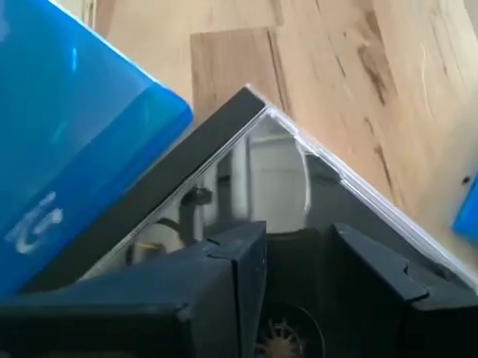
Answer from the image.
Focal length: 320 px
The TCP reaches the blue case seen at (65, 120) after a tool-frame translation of 9.4 cm left, 3.2 cm up and 3.5 cm forward.
